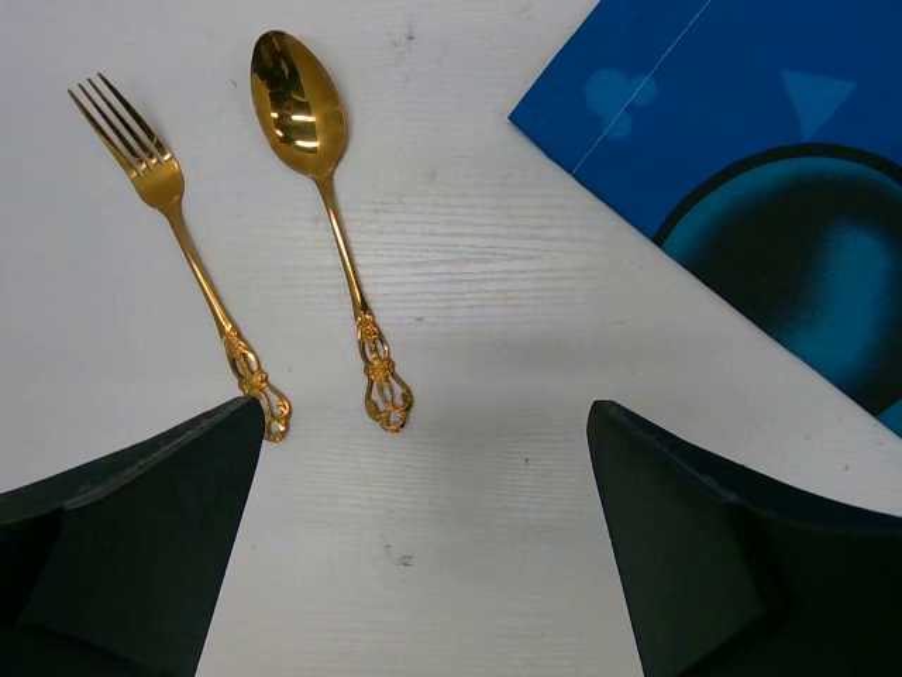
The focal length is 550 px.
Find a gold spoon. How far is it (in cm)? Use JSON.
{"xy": [292, 90], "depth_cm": 25.8}
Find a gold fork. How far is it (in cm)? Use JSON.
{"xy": [148, 162], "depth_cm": 28.5}
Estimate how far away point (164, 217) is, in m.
0.294
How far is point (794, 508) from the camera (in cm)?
7.4
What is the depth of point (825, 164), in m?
0.266
